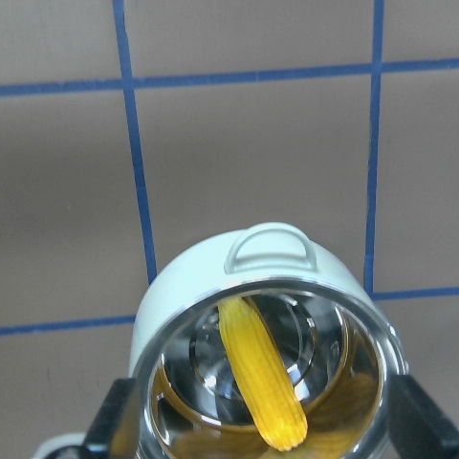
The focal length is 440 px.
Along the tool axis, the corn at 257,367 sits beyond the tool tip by 24 centimetres.
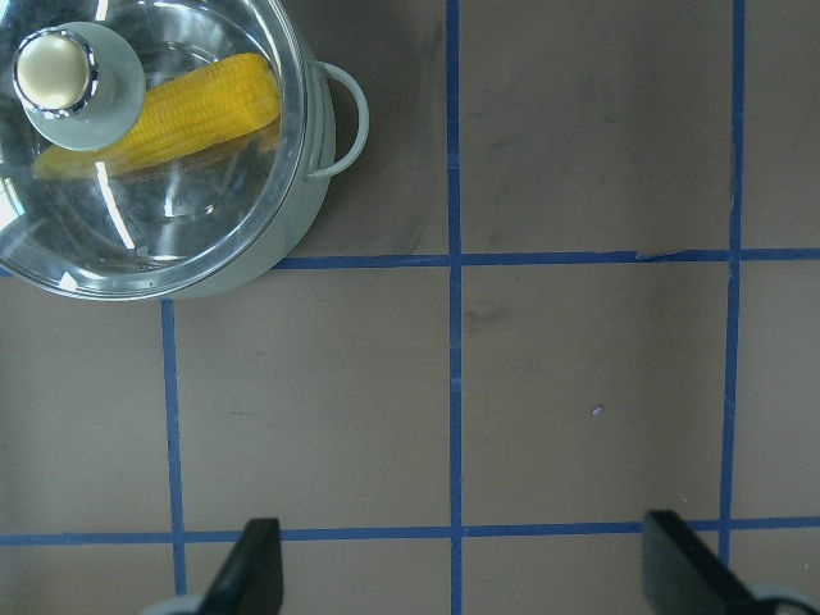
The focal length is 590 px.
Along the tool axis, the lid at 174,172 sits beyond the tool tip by 27 centimetres.
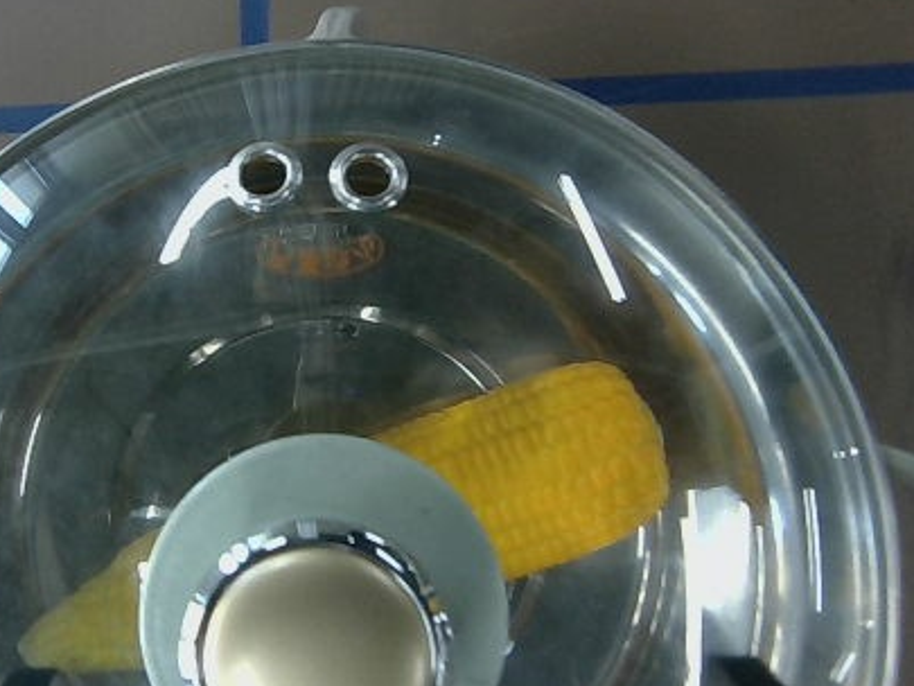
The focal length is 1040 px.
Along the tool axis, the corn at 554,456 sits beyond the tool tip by 11 centimetres.
